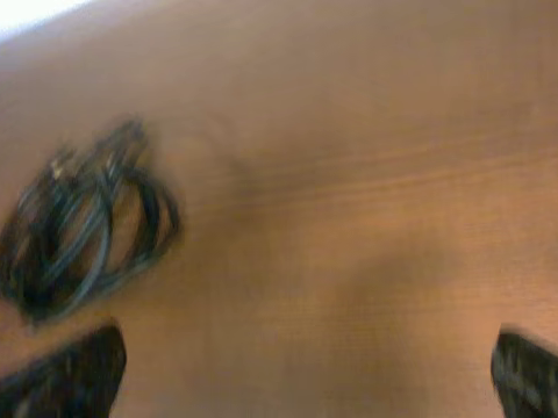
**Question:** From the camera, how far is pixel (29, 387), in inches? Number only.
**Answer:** 2.7

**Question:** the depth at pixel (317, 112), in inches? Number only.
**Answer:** 10.9

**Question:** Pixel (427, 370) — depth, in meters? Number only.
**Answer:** 0.165

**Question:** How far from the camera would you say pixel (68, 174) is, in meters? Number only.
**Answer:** 0.378

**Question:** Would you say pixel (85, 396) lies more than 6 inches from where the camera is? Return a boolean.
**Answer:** false

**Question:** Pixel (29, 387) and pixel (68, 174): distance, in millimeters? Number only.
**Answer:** 355

